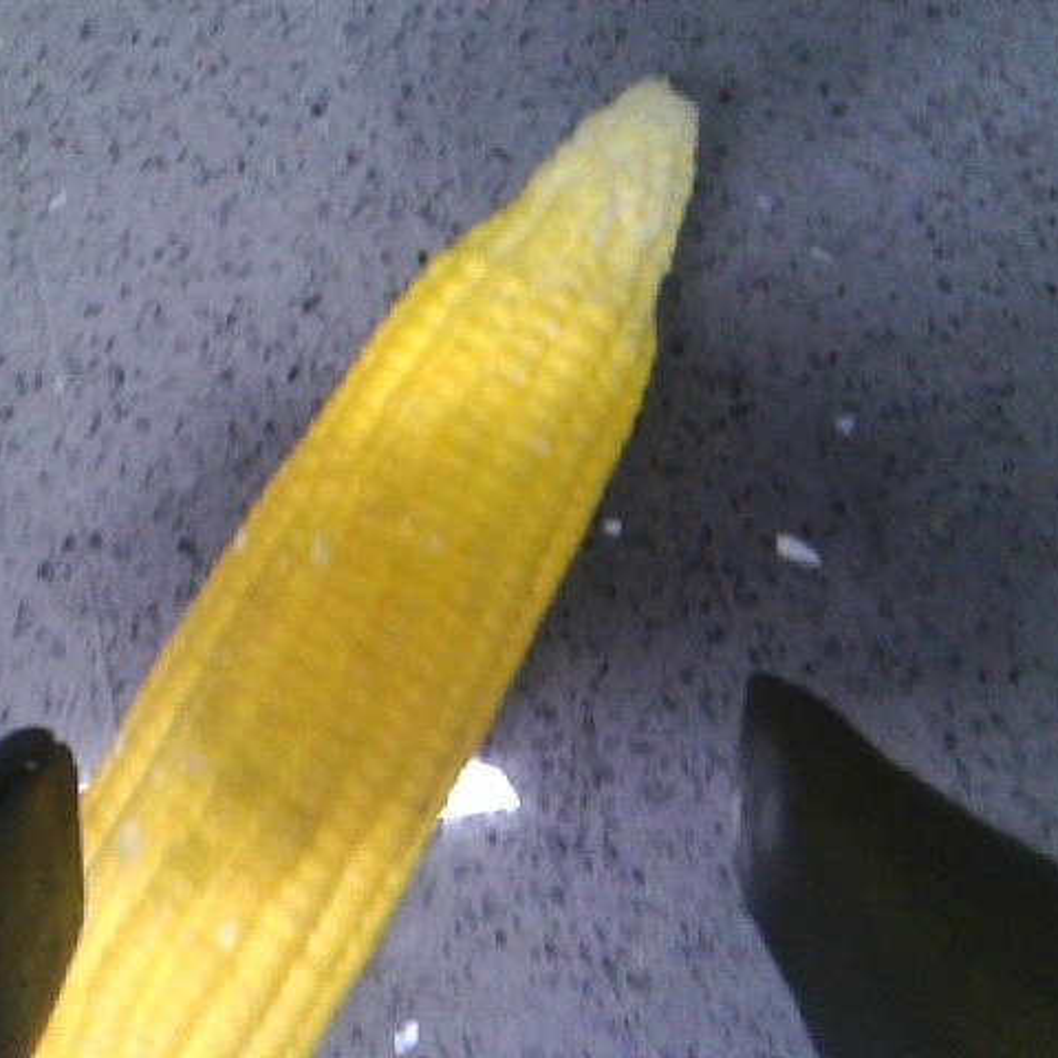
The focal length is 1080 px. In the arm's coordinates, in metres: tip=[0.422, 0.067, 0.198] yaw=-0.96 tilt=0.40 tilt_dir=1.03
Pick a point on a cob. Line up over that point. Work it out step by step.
Cob: pixel (391, 594)
Where the gripper would land: (466, 728)
Gap right in the picture ~ -0.009 m
Gap up in the picture ~ 0.020 m
Picture right, in the arm's axes = (cos(yaw), sin(yaw)) = (cos(-0.96), sin(-0.96)) = (0.574, -0.819)
Picture up, in the arm's axes = (-sin(yaw), cos(yaw)) = (0.819, 0.574)
Move = gap right * picture right + gap up * picture up = -0.009 * (0.574, -0.819) + 0.020 * (0.819, 0.574) = (0.011, 0.019) m
New position = tip + move = (0.422, 0.067) + (0.011, 0.019) = (0.433, 0.086) m
Length of the move = sqrt(0.011**2 + 0.019**2) = 0.022 m
Lined up to begin with (within 0.02 m)? 0.022 >= 0.02, so no
